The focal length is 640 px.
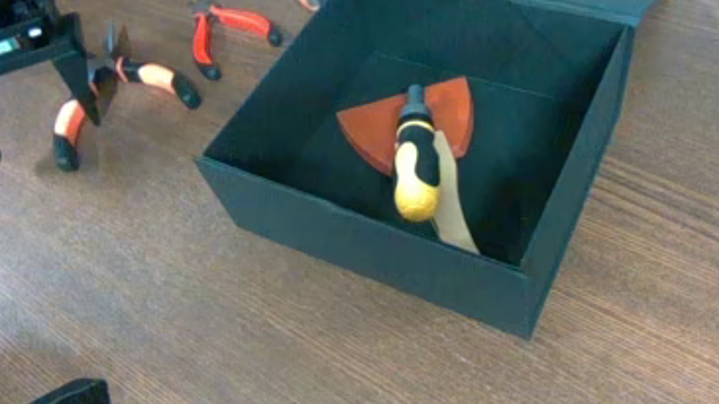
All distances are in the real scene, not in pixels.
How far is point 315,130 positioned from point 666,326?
0.266m

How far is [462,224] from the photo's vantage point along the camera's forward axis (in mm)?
381

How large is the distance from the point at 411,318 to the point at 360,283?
40mm

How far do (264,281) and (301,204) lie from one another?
8.4cm

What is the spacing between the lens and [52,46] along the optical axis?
0.425 metres

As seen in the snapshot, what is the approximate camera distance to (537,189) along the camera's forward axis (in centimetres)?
40.4

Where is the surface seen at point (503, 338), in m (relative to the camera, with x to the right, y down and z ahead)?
(0.082, 0.077, 0.358)

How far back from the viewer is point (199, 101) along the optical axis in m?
0.510

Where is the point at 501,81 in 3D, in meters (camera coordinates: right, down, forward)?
(0.105, -0.088, 0.456)

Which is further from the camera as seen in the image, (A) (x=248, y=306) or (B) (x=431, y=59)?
(B) (x=431, y=59)

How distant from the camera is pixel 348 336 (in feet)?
1.245

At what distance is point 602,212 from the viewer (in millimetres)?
388

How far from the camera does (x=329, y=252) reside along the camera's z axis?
390mm

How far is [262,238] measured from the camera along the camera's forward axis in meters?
0.431

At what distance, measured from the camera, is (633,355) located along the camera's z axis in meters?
0.336

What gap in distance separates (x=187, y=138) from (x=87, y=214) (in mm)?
89

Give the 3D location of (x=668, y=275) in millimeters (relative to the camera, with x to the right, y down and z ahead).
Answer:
(180, 43, 356)

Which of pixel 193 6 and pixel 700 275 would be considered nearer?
pixel 700 275

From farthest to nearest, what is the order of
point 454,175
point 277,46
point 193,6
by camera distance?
point 193,6, point 277,46, point 454,175

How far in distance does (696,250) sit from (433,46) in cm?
22.9

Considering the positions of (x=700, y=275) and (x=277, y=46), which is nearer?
(x=700, y=275)

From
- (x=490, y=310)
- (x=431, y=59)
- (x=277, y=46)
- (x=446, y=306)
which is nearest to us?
(x=490, y=310)

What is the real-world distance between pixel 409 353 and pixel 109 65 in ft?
1.178
